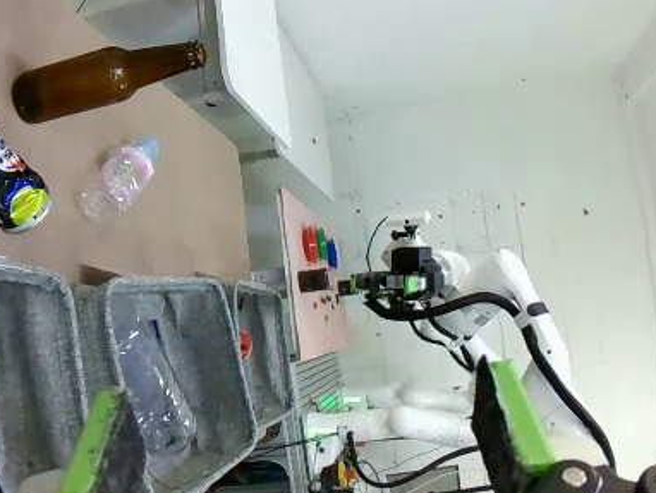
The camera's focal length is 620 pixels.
the brown bottle at column 102, row 78 z distance from camera ... 53 cm
width of the brown bottle at column 102, row 78 ... 5 cm
distance from camera to the dark can at column 14, row 191 ... 48 cm
